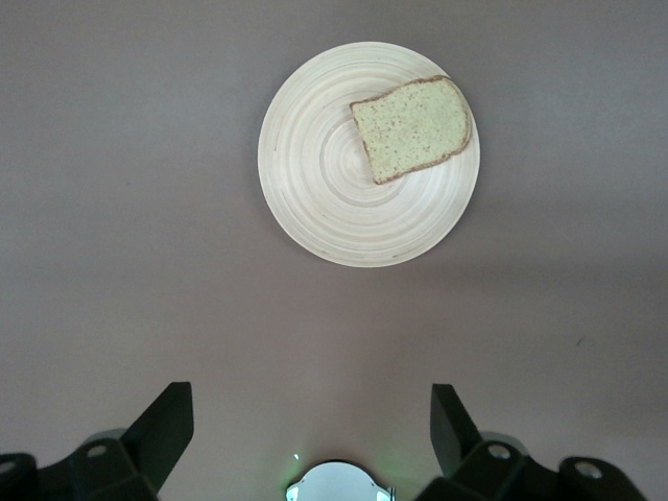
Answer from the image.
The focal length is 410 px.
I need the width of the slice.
14.2 cm, roughly.
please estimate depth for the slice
Maybe 53.9 cm.
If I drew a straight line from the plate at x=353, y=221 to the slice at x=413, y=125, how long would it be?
They're about 15.9 cm apart.
